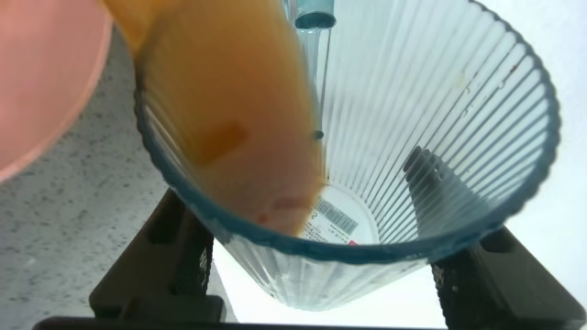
Prompt: Find the depth of the bowl near (46, 82).
A. 18.7 cm B. 31.9 cm C. 11.0 cm D. 6.4 cm
Response: C

Prompt: how far away is the spot at (511, 301) from the bowl near (46, 82)
A. 16.0 cm B. 31.2 cm C. 60.9 cm D. 118.9 cm
Response: A

Prompt: what is distance of the spot at (154, 290) to the camera
A. 1.5 cm B. 3.1 cm C. 6.6 cm
Response: C

Prompt: For the log: distance between the spot at (154, 290) and the spot at (60, 58)?
A. 5.9 cm B. 10.2 cm
Response: B

Prompt: Distance between the spot at (96, 177) and the spot at (136, 262) please
A. 15.4 cm B. 10.1 cm
Response: A

Prompt: From the spot at (60, 126), how far is the spot at (28, 117)?
A. 4.0 cm B. 1.0 cm C. 2.0 cm
Response: B

